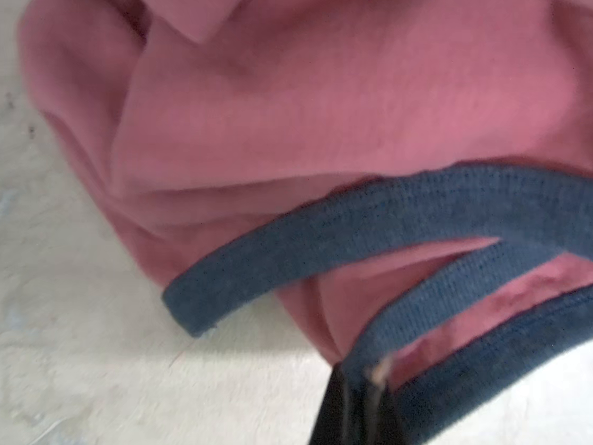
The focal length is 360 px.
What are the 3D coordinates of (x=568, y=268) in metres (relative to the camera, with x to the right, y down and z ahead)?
(0.074, 0.012, 0.088)

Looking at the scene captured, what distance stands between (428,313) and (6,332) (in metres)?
0.142

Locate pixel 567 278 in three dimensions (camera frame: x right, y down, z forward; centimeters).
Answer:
(7.5, 1.5, 8.9)

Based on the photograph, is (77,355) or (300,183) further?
(77,355)

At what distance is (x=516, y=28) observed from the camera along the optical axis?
5.4 cm

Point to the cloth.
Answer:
[364,92]

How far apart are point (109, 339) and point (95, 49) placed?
9.2cm

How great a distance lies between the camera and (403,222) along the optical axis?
0.084 m

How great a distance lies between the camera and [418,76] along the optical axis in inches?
2.29

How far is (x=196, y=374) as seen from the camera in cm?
14.0

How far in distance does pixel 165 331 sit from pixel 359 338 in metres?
0.075

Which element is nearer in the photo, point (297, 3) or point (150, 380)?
point (297, 3)

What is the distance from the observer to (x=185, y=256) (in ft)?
0.394

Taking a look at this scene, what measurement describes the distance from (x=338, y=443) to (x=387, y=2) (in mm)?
76

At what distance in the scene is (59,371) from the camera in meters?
0.146

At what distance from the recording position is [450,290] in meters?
0.087

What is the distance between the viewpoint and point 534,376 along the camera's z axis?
0.408 feet

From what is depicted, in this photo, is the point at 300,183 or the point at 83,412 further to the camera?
the point at 83,412
